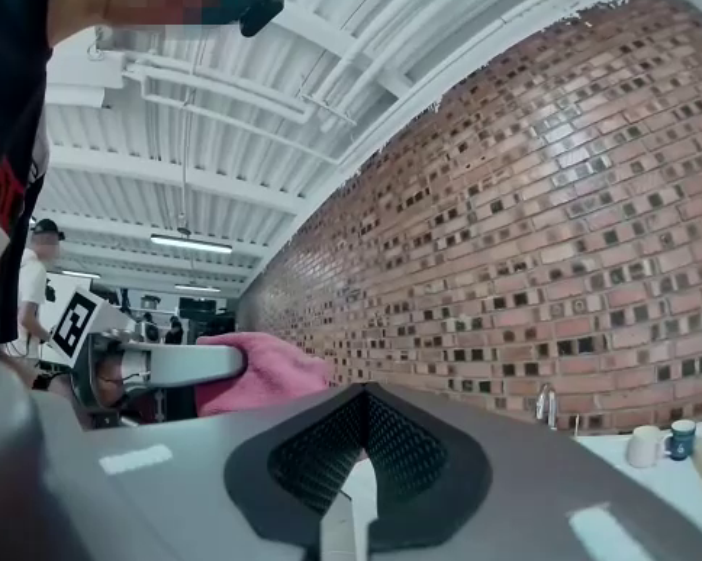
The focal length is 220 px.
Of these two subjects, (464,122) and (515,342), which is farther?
(464,122)

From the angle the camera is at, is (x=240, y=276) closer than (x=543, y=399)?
No

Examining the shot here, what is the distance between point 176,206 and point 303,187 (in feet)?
6.010

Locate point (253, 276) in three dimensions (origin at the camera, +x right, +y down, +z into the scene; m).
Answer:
(-1.998, -0.090, 4.335)

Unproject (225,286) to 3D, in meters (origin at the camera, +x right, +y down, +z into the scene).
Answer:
(-2.746, 0.124, 4.519)

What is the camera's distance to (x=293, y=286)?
240.2cm

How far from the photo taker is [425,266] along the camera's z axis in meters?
1.006

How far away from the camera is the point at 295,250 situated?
98.88 inches

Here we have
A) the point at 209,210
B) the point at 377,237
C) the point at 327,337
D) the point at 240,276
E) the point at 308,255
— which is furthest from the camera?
the point at 240,276

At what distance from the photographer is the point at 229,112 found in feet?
4.716

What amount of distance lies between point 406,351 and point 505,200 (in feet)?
2.650

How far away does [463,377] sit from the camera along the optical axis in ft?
2.554

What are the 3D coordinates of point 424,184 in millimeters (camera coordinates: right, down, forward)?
(377, -503, 1059)

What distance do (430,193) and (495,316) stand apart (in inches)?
26.38

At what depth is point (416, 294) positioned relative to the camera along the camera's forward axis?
1.031 m

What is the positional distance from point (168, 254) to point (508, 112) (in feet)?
17.169

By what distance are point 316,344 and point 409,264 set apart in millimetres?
1120

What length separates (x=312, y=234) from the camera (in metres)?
2.159

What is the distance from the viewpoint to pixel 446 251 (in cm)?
92.2

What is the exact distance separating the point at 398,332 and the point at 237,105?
2047mm

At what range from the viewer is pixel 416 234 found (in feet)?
3.507

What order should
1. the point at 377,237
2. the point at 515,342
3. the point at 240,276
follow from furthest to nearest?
the point at 240,276, the point at 377,237, the point at 515,342
